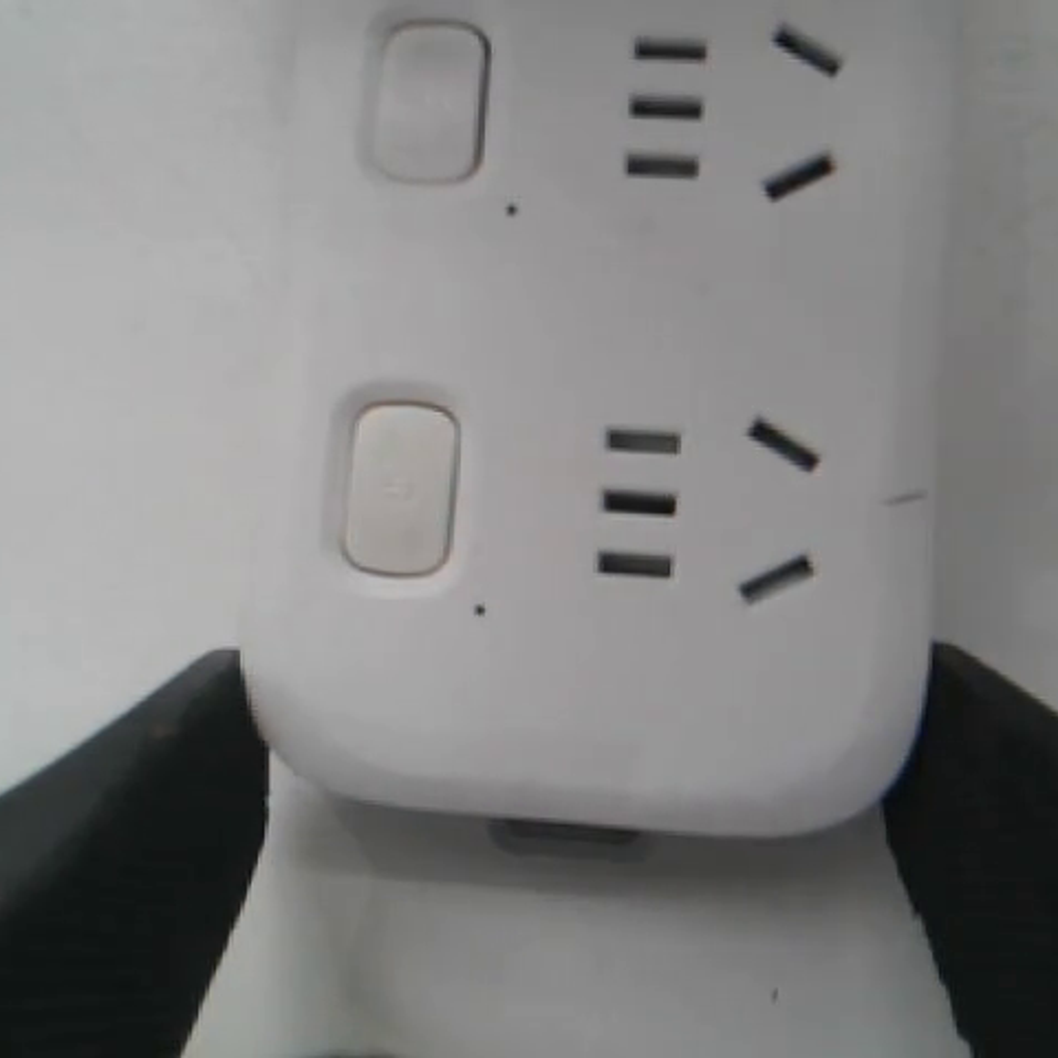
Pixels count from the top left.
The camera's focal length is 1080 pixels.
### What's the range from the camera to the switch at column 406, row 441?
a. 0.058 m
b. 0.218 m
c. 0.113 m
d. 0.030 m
c

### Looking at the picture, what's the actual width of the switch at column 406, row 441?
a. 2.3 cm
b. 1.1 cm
b

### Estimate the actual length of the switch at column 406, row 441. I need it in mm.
18 mm

